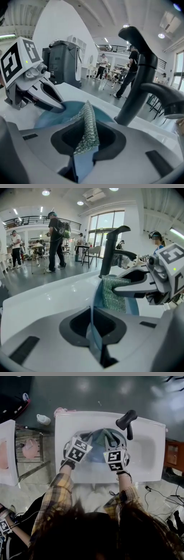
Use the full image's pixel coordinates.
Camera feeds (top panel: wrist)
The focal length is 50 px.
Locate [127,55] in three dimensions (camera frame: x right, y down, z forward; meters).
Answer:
(3.450, -3.568, 4.156)

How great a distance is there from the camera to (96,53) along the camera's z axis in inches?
142.69

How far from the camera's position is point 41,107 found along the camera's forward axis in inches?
3.52

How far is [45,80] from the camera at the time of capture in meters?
0.126

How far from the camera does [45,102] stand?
0.298 ft

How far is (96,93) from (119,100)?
0.685m

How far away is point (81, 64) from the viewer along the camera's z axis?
4.142 feet

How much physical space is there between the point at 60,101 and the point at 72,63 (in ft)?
3.587

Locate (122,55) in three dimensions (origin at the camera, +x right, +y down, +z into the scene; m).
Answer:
(3.013, -3.560, 4.402)

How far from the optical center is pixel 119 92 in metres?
1.406

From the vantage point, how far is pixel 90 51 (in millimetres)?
2938

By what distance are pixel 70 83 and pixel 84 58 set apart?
224.4cm

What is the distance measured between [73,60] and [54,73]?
0.461 metres

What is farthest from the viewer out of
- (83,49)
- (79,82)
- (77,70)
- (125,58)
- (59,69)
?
(125,58)

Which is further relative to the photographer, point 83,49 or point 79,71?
point 83,49

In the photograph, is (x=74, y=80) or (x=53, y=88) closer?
(x=53, y=88)

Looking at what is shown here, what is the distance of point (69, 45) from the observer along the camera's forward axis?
758mm
